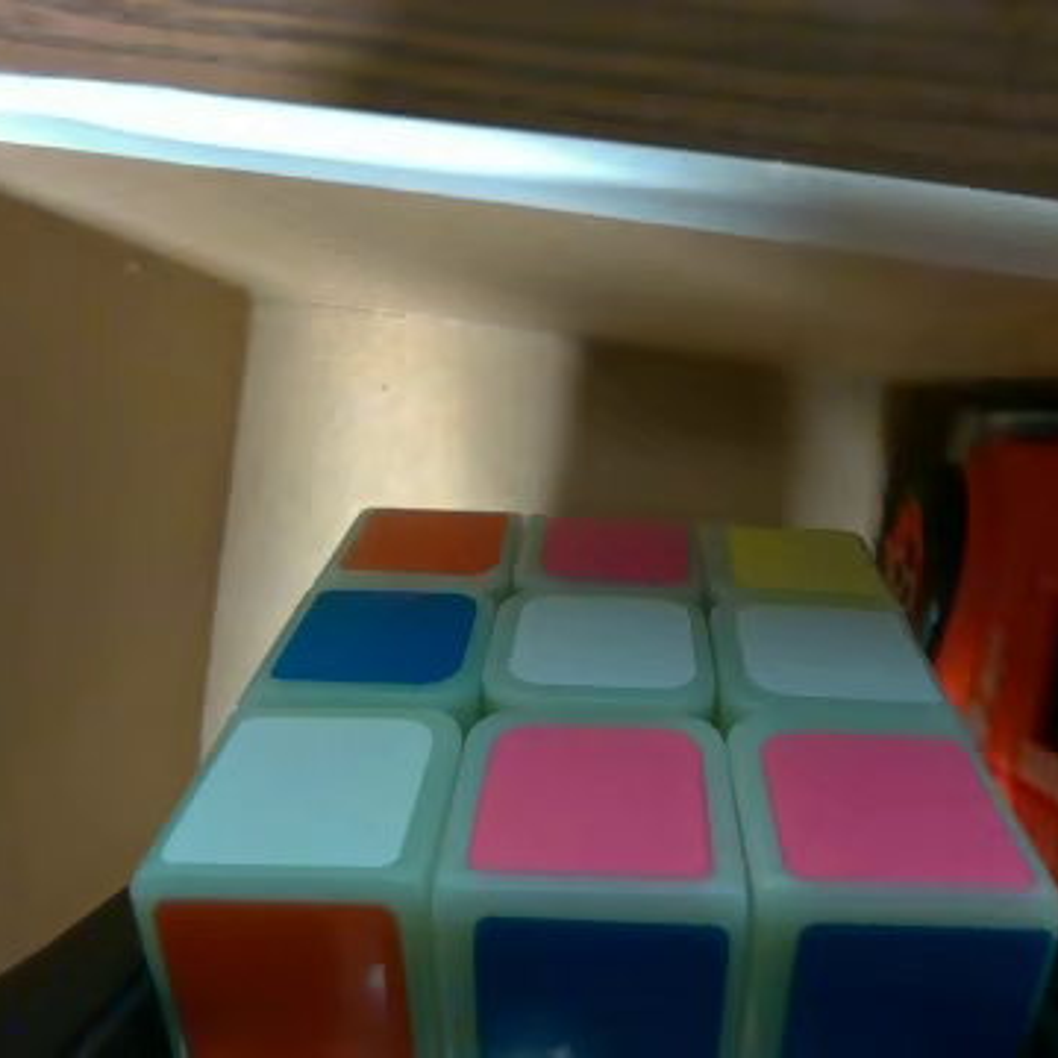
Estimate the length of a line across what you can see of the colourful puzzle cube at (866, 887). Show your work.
Real span ≈ 1.9 cm
Edges: (753, 887), (1053, 887)
Span in pixels = 1053 − 753 = 300 px
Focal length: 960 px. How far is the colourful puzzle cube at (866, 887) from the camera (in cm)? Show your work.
Depth = focal length × real span / span in pixels = 960 × 1.9 / 300 = 6.1 cm
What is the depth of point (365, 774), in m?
0.068
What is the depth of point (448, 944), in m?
0.060
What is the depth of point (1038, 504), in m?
0.120
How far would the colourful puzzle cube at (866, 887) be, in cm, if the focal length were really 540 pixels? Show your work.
Depth = focal length × real span / span in pixels = 540 × 1.9 / 300 = 3.4 cm
